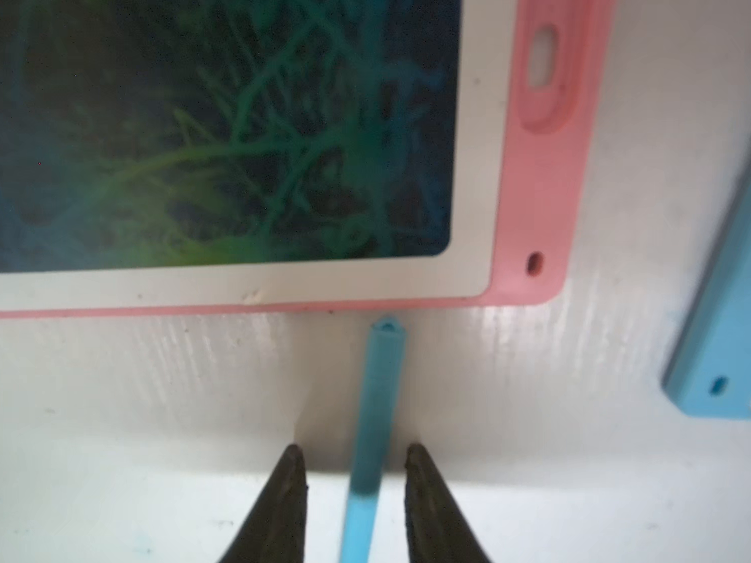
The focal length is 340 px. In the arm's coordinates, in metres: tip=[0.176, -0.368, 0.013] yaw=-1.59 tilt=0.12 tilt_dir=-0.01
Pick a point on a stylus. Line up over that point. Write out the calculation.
Stylus: at (372, 416)
Going straight down, the gripper lands at: (355, 462)
Gap right in the image ≈ 0.005 m
Gap up in the image ≈ 0.017 m
Image right, in the arm's axes = (cos(yaw), sin(yaw)) = (cos(-1.59), sin(-1.59)) = (-0.019, -1.000)
Image up, in the arm's axes = (-sin(yaw), cos(yaw)) = (1.000, -0.019)
Move = gap right × image right + gap up × image up = 0.005 × (-0.019, -1.000) + 0.017 × (1.000, -0.019) = (0.017, -0.005) m
New position = tip + move = (0.176, -0.368) + (0.017, -0.005) = (0.193, -0.373) m
Distance to move = √(0.017² + (-0.005)²) = 0.018 m
Already lined up (within 0.02 m)? 0.018 < 0.02, so yes
